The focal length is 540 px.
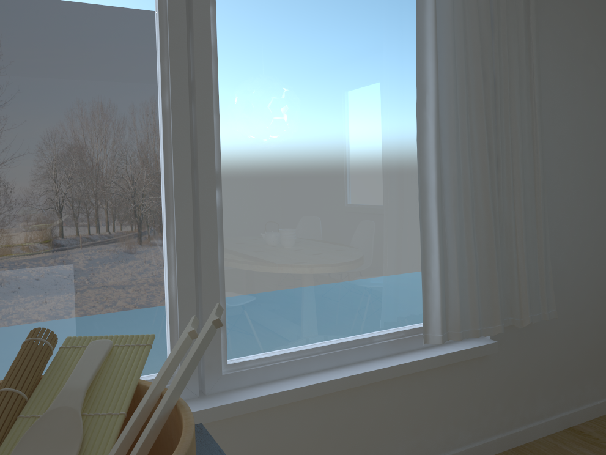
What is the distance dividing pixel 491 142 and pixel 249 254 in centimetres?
118

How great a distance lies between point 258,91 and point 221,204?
46cm

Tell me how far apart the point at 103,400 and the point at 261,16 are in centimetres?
174

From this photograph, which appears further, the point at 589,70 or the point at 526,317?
the point at 589,70

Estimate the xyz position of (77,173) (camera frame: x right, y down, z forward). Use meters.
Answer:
(-0.74, -0.18, 1.77)

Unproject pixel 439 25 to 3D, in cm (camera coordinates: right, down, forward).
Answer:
(59, -87, 227)

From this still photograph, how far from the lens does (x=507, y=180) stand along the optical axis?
2.46 metres

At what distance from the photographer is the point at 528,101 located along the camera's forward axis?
8.27ft

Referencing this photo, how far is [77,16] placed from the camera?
1735mm

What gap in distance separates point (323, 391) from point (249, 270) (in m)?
0.54

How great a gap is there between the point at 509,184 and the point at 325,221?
901 mm

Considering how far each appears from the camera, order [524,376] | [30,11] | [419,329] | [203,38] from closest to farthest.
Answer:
[30,11], [203,38], [419,329], [524,376]

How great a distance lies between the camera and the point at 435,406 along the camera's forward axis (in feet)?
7.99

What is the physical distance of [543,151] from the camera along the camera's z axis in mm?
2573

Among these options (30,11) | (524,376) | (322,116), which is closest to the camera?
(30,11)

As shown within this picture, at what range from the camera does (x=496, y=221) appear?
238 cm

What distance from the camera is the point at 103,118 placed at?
1797 millimetres

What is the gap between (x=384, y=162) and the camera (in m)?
2.34

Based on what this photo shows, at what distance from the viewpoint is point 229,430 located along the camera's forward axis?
1.99 m

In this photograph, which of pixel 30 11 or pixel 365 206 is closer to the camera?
pixel 30 11

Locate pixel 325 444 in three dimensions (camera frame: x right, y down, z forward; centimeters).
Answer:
(9, 85, 218)

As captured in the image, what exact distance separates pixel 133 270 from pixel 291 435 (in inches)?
34.1

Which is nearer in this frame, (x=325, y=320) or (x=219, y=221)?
(x=219, y=221)
